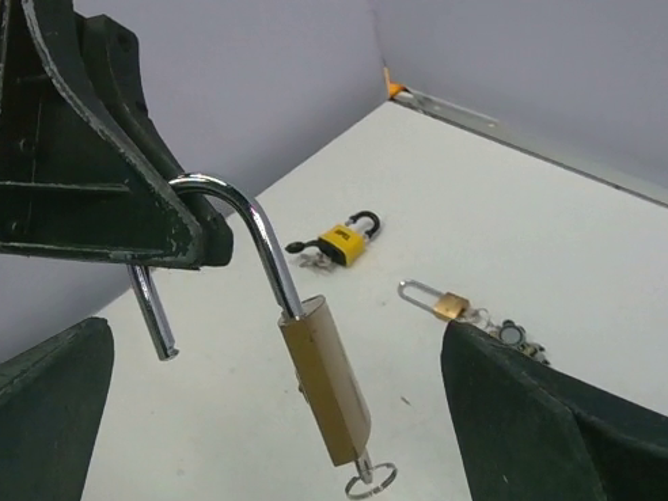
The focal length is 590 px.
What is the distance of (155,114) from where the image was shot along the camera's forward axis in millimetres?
746

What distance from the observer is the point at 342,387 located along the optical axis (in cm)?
20.5

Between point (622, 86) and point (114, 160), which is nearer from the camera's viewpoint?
point (114, 160)

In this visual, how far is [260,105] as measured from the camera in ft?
2.769

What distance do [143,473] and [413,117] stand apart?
0.615 m

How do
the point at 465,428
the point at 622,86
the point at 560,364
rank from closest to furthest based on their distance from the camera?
1. the point at 465,428
2. the point at 560,364
3. the point at 622,86

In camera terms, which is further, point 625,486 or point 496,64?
point 496,64

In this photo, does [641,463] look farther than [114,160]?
No

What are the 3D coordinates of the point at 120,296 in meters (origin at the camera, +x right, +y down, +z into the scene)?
(-0.289, 0.062, 0.773)

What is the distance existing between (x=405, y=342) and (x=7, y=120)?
1.566ft

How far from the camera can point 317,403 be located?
0.203m

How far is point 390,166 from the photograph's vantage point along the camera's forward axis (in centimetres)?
82.6

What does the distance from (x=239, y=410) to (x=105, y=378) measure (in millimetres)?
484

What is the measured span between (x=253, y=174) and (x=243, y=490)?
1.606ft

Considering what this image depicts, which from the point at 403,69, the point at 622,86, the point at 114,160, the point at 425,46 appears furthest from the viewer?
the point at 403,69

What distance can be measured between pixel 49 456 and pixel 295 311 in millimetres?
103

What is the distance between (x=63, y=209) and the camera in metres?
0.206

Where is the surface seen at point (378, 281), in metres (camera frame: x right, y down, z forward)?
(0.049, 0.036, 0.683)

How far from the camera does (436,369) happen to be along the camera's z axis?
0.585 meters

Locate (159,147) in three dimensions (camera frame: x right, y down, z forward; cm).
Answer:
(-6.5, -3.9, 21.7)

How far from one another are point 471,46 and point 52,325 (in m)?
0.681

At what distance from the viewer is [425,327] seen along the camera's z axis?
62.3 cm

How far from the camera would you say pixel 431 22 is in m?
0.826
